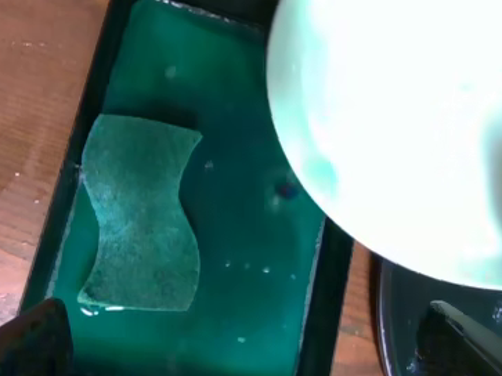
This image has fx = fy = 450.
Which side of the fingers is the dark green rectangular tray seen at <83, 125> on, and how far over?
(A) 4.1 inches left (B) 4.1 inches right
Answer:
(A)
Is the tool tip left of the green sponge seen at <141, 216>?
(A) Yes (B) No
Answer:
(B)
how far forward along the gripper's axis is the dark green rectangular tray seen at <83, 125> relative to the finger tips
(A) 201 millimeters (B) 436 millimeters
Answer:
(A)
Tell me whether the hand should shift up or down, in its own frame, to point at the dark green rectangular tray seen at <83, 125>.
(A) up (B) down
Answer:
(B)
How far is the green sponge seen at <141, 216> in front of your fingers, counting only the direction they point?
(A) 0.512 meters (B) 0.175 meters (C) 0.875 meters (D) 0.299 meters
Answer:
(B)
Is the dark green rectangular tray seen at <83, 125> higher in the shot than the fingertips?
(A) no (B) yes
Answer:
(B)
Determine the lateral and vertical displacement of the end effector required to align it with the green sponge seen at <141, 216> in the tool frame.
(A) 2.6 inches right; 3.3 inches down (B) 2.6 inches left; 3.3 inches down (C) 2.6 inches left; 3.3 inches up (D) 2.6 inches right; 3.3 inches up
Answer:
(B)
